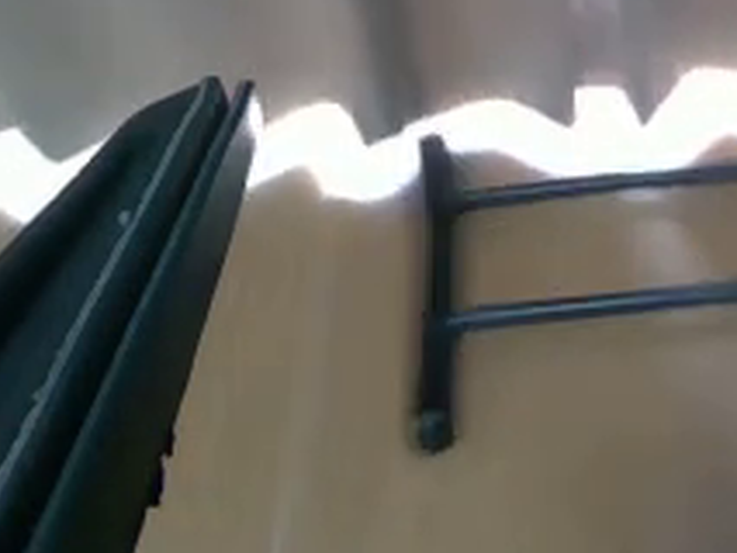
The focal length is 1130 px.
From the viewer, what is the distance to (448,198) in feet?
3.95

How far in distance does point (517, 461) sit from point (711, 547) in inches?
7.12

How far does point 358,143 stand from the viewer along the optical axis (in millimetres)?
1257

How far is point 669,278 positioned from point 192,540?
0.48 metres

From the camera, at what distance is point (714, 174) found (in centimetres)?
114.8

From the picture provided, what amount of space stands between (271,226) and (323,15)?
24.2 cm

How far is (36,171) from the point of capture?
135.0 centimetres

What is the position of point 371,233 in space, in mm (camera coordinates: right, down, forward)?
(7, -48, 1217)

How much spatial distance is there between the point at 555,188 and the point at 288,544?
0.45m

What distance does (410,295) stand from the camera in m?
1.14

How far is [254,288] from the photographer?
47.64 inches

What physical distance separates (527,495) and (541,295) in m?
0.22

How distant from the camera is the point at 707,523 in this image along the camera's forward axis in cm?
89.8

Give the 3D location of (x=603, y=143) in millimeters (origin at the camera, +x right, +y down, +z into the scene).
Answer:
(253, -144, 1204)

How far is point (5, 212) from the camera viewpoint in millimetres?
1394

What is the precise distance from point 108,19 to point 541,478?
2.137 feet

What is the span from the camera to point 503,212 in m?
1.19

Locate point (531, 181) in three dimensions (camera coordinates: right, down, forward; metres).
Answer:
(0.174, -0.102, 1.206)
